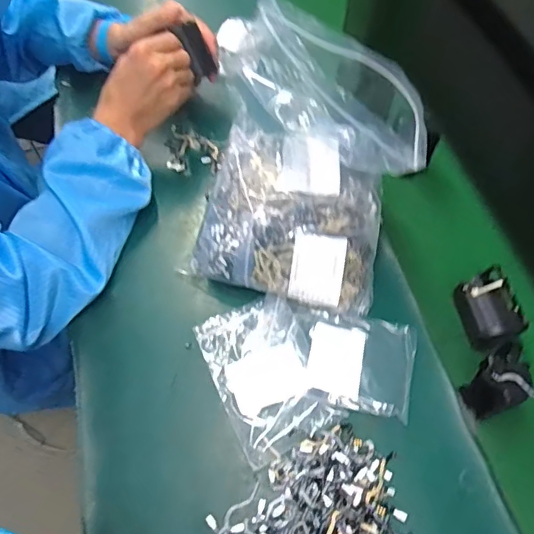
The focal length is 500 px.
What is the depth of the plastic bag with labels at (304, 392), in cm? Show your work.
Endpoints: (220, 395), (415, 334)
Actual size ≈ 19.6 cm
Size in pixels = √((415 − 220)² + (395 − 334)²) = 204 px
Distance = focal length × actual size / size in pixels = 500 × 19.6 / 204 = 48.0 cm
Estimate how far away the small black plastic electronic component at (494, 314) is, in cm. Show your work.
Endpoints: (472, 278), (504, 344)
Actual size ≈ 7.3 cm
Size in pixels = √((504 − 472)² + (344 − 278)²) = 73 px
Distance = focal length × actual size / size in pixels = 500 × 7.3 / 73 = 50.0 cm
